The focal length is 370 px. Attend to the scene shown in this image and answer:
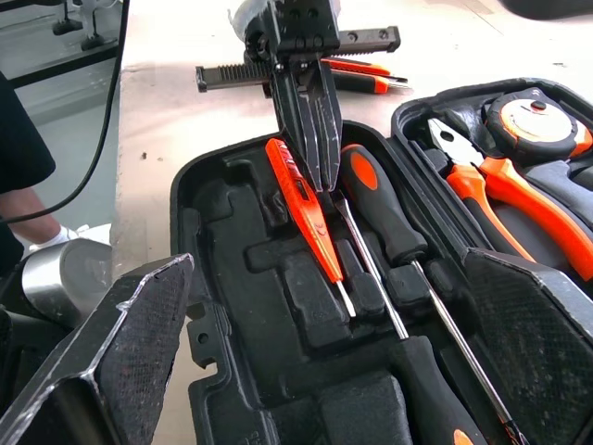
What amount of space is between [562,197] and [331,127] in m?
0.128

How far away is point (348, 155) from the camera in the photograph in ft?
0.712

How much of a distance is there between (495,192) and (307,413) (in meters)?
0.153

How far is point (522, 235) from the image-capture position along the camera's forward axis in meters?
0.186

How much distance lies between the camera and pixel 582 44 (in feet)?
1.003

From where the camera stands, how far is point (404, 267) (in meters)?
0.178

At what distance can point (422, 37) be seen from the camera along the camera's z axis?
343 mm

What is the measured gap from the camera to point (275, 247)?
0.204m

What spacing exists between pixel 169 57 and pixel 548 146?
33.2 centimetres

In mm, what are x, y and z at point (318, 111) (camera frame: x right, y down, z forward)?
(15, -59, 194)

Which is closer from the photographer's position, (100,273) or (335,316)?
(335,316)

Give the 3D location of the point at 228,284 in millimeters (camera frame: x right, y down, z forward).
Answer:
(-32, 32, 192)

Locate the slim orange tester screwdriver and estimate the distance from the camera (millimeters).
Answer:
(309, 215), 194 millimeters

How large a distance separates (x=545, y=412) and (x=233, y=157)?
0.642ft

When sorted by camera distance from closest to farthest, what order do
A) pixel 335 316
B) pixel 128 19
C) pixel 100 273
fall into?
pixel 335 316, pixel 100 273, pixel 128 19

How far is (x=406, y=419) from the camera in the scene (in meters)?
0.140

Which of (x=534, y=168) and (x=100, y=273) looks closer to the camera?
(x=534, y=168)

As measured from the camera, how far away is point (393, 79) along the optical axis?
29.5 cm
